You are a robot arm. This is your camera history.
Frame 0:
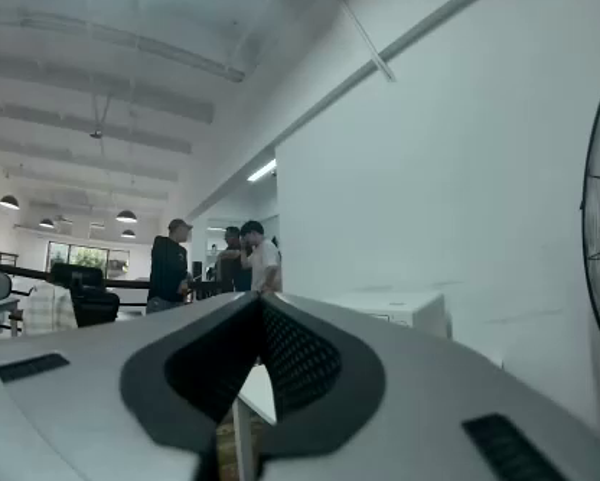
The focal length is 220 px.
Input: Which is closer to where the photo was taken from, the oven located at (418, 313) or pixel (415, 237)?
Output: The oven located at (418, 313), I think.
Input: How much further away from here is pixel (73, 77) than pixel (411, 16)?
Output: Looks like 76.0 cm.
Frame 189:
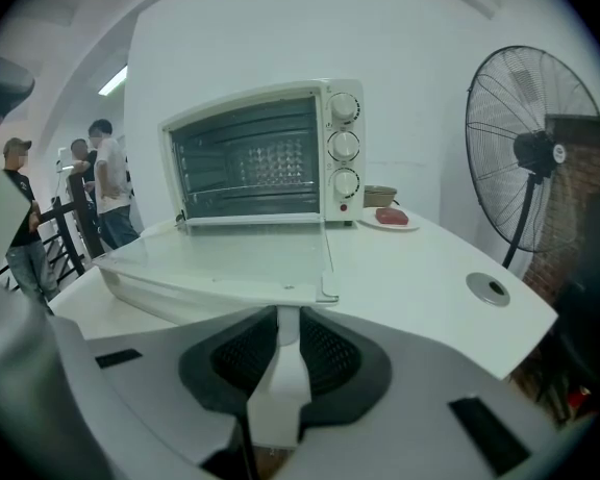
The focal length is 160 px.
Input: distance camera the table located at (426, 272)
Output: I'd estimate 17.7 cm.
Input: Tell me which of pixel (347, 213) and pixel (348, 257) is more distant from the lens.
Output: Pixel (347, 213) is the more distant one.
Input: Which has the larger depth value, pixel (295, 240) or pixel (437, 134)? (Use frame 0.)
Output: Pixel (295, 240) is further away.
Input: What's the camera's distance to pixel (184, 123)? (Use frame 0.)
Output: It's about 301.3 cm away.
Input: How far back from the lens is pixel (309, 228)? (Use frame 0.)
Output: The depth is 131.1 cm.
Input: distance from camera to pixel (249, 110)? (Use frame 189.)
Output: Roughly 23.4 cm.
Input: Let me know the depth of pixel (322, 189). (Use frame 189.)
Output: Its depth is about 27.1 cm.
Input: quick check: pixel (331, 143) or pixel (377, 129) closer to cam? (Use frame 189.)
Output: Pixel (331, 143) is closest.
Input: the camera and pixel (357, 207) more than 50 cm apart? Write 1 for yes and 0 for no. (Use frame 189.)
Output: 0
